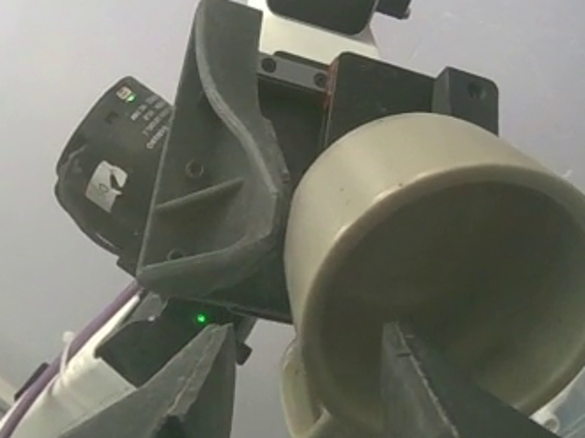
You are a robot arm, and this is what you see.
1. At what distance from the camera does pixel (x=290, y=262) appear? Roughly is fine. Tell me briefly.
Depth: 7in.
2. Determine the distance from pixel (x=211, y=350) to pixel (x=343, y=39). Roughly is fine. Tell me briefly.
They're about 8in apart.
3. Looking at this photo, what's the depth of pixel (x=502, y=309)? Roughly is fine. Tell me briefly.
7in.
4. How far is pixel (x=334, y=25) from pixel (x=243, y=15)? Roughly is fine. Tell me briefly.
They're about 2in apart.
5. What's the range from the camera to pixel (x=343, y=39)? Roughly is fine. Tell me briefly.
I'd say 12in.
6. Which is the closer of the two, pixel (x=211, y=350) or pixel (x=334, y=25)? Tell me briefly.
Looks like pixel (x=211, y=350).
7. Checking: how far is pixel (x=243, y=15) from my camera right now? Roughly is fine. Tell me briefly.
Close to 10in.
